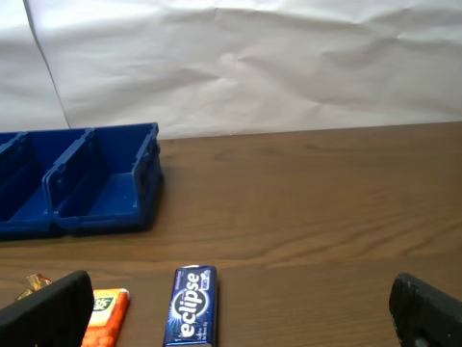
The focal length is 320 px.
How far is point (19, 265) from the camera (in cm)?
34.3
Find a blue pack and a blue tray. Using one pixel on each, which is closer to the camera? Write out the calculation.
Blue pack: pixel (192, 308), depth ≈ 25.8 cm
Blue tray: pixel (24, 196), depth ≈ 44.4 cm
Comparison: 25.8 < 44.4
Answer: blue pack
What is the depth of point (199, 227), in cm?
38.5
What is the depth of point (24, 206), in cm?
43.7
